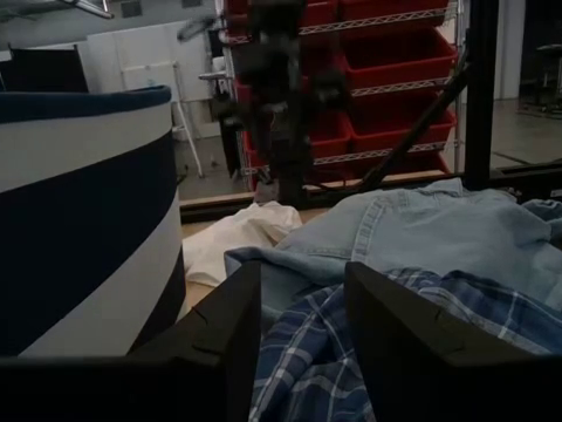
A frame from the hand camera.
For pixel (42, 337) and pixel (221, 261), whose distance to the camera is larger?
pixel (221, 261)
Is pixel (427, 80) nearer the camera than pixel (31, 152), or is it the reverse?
pixel (31, 152)
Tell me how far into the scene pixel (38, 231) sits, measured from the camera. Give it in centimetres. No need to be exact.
16 cm
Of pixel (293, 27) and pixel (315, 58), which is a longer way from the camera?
pixel (315, 58)
